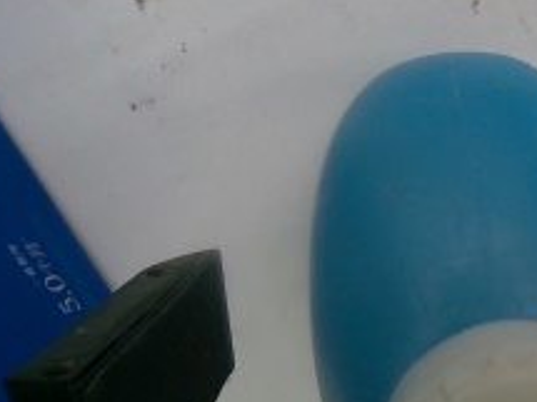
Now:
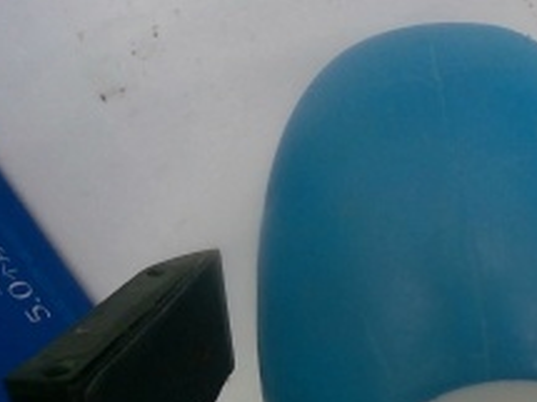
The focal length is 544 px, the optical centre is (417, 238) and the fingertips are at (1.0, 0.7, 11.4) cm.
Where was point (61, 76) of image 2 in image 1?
[95, 87]
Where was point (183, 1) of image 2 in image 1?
[210, 20]
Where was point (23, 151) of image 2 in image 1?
[59, 155]
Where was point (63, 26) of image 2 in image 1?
[99, 42]
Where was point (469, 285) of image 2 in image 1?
[484, 254]
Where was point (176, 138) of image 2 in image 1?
[200, 145]
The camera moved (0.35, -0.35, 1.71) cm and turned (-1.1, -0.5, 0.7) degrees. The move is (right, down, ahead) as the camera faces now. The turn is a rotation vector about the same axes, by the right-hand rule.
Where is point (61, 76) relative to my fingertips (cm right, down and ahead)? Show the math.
In image 1: (95, 87)
Lens distortion: small
With the camera's turn undone = (95, 87) rotated by (1.1, 0.5, -0.7) degrees = (98, 80)
Disparity in x = 98 - 61 = 37 px
Pixels from centre = 98 - 417 = -319 px
Depth = (focal length × move right - pixels from centre × move ahead) / disparity = (544 × 0.35 - (-319) × 1.71) / 37 = (190.4 - (-545.49)) / 37 = 735.89 / 37 = 19.9 cm
Right of the camera ≈ -13.2 cm
Down from the camera ≈ -6.0 cm
Offset = (right, down, depth) - fingertips = (-13.2, -6.0, 19.9) - (1.0, 0.7, 11.4) = (-14.2, -6.7, 8.5) cm
Between the fingers? no
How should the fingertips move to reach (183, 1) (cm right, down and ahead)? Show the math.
In image 1: (210, 20)
Lens distortion: small
With the camera's turn undone = (210, 20) rotated by (1.1, 0.5, -0.7) degrees = (211, 11)
Disparity in x = 211 - 183 = 28 px
Pixels from centre = 211 - 417 = -206 px
Depth = (focal length × move right - pixels from centre × move ahead) / disparity = (544 × 0.35 - (-206) × 1.71) / 28 = (190.4 - (-352.26)) / 28 = 542.66 / 28 = 19.4 cm
Right of the camera = (x - centre x) × depth / focal length = (183 - 417) × 19.4 / 544 = -8.3 cm
Down from the camera = (y - centre y) × depth / focal length = (1 - 238) × 19.4 / 544 = -8.5 cm
Offset = (right, down, depth) - fingertips = (-8.3, -8.5, 19.4) - (1.0, 0.7, 11.4) = (-9.3, -9.2, 8.0) cm
Between the fingers? no
